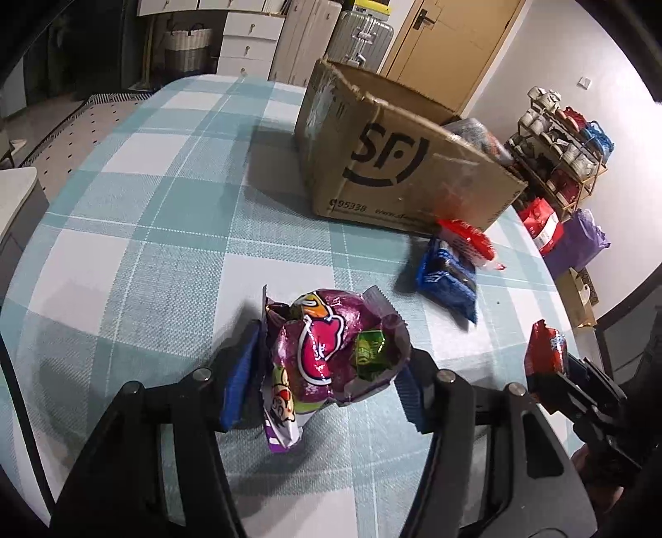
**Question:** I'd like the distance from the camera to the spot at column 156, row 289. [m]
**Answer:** roughly 0.151 m

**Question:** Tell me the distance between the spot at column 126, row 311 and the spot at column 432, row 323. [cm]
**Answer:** roughly 25.0 cm

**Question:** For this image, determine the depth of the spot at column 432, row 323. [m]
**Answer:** roughly 0.213 m

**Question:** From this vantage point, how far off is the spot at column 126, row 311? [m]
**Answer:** roughly 0.133 m

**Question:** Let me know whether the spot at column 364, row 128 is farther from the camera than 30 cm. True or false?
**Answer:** false

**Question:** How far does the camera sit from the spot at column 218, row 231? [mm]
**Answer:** roughly 197 mm

